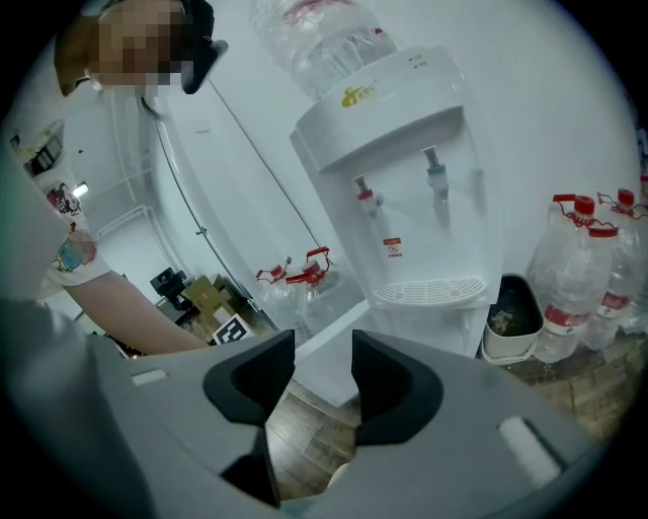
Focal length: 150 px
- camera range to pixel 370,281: 34.8 centimeters.
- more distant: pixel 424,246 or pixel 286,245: Pixel 286,245.
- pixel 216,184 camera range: 67.1 centimeters.
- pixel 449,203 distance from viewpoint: 19.9 centimeters.
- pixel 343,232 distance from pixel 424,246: 16.2 centimeters.
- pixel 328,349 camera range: 39.4 centimeters.
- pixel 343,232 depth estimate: 31.2 centimeters.
